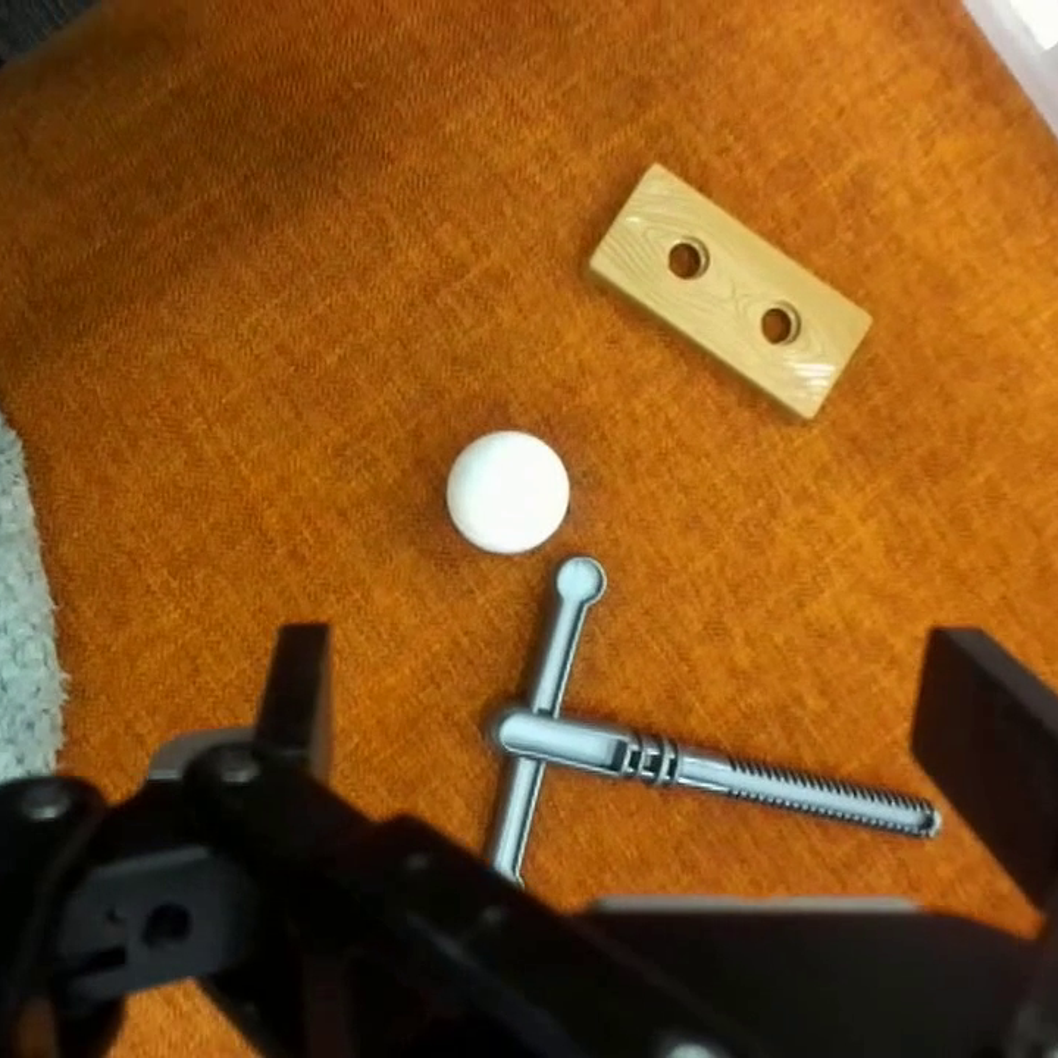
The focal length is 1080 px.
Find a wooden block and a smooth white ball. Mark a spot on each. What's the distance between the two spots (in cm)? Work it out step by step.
Wooden block: at (688, 262), depth: about 35.5 cm
Smooth white ball: at (506, 494), depth: about 32.8 cm
Gap across the image: about 9.9 cm
Depth gap = 35.5 - 32.8 = 2.7 cm
Distance = sqrt(gap across the image^2 + depth gap^2) = sqrt(9.9^2 + 2.7^2) = 10.3 cm
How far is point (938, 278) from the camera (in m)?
0.366
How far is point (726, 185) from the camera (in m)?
0.359
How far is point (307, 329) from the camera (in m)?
0.345
